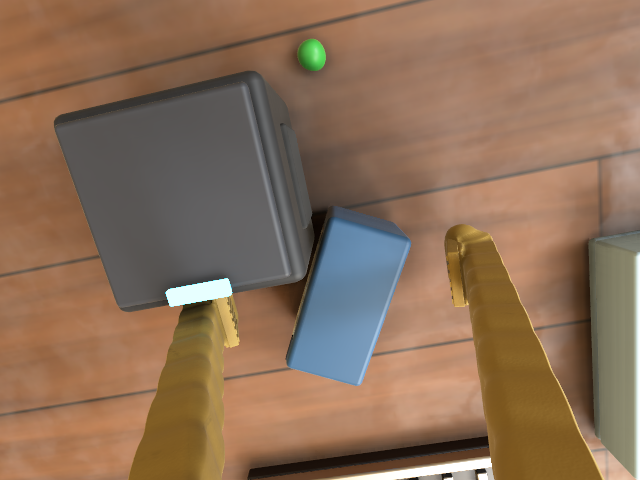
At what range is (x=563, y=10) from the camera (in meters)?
0.215

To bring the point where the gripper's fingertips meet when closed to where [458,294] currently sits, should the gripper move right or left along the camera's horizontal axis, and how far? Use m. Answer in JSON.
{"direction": "right", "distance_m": 0.064}

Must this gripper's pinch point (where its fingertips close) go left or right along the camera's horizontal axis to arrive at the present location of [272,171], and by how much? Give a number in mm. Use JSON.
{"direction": "left", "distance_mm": 33}

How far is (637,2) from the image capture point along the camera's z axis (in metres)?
0.213

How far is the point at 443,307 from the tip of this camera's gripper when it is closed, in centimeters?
9.2

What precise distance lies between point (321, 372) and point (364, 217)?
0.101 meters

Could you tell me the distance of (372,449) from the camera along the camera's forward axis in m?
0.295

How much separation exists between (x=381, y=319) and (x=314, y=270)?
4.9 centimetres

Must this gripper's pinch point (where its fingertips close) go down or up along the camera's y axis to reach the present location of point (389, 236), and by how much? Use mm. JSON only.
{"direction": "up", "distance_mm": 27}

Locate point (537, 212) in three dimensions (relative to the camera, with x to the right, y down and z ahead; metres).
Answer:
(0.154, -0.019, 0.244)

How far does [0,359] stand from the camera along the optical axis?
28.8cm

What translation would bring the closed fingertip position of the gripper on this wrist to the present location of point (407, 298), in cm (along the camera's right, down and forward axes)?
(5.5, 2.0, 3.0)

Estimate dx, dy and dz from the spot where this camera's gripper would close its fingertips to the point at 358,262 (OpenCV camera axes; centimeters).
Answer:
(1.0, -1.2, -3.6)

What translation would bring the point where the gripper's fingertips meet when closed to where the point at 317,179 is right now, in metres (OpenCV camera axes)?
(-0.013, -0.068, 0.012)

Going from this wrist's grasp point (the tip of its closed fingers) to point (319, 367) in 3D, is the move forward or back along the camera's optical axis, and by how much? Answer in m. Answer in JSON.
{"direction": "back", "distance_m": 0.020}

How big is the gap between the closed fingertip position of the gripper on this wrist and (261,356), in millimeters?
102

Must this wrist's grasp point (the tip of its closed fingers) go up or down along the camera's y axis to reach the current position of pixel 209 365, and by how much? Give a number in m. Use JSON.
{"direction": "down", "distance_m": 0.024}

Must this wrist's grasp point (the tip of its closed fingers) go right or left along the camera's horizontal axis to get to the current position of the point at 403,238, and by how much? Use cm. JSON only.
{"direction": "right", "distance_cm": 3.5}

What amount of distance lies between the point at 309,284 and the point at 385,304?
0.151 feet

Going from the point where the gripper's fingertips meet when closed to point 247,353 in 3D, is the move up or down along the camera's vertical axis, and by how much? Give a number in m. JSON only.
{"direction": "down", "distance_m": 0.067}
